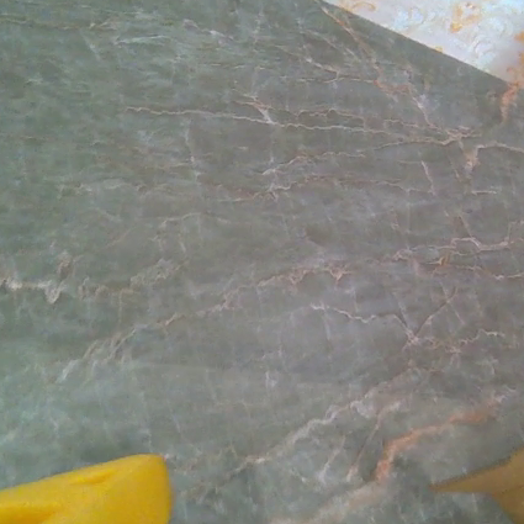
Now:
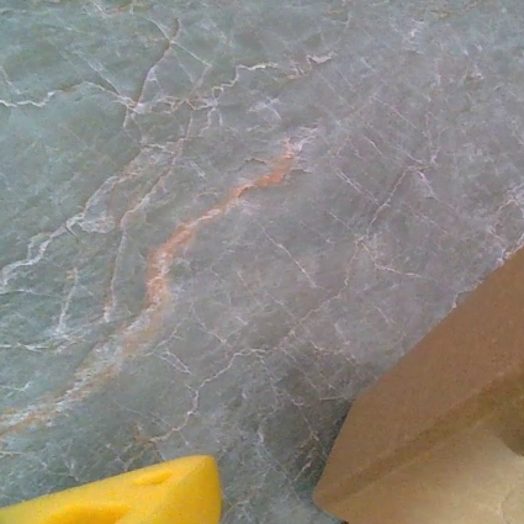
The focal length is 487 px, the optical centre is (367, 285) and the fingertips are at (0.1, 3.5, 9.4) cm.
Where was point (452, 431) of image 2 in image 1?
out of view
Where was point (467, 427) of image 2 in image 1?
out of view
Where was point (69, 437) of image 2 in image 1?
out of view
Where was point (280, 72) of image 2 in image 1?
[504, 341]
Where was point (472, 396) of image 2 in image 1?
out of view
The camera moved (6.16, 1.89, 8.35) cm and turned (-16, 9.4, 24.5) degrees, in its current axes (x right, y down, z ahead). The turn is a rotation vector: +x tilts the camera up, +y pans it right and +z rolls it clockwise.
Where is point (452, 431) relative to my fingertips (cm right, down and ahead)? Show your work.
In image 1: out of view, so can't triangulate
Depth ≈ 9.8 cm
Right of the camera = (x − centre x) × depth / focal length = (452 − 367) × 9.8 / 487 = 1.7 cm
Down from the camera = (y − centre y) × depth / focal length = (431 − 285) × 9.8 / 487 = 2.9 cm
Offset = (right, down, depth) − fingertips = (1.7, 2.9, 9.8) − (0.1, 3.5, 9.4) = (1.6, -0.6, 0.4) cm
Would the fingertips close on that exact spot? maybe
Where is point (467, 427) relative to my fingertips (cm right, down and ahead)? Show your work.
In image 1: out of view, so can't triangulate
Depth ≈ 9.6 cm
Right of the camera = (x − centre x) × depth / focal length = (467 − 367) × 9.6 / 487 = 2.0 cm
Down from the camera = (y − centre y) × depth / focal length = (427 − 285) × 9.6 / 487 = 2.8 cm
Offset = (right, down, depth) − fingertips = (2.0, 2.8, 9.6) − (0.1, 3.5, 9.4) = (1.9, -0.7, 0.2) cm
Would the fingertips close on that exact spot? maybe
